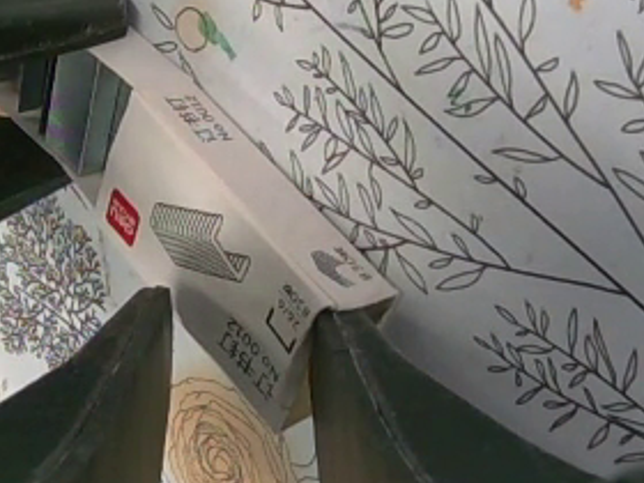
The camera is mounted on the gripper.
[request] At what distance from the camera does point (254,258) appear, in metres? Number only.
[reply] 0.140
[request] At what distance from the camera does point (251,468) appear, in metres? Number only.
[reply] 0.181
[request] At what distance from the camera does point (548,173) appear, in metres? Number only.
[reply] 0.121
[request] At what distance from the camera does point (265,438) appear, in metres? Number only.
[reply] 0.175
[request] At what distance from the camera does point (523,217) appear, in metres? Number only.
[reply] 0.125
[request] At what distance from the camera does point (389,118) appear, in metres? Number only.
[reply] 0.135
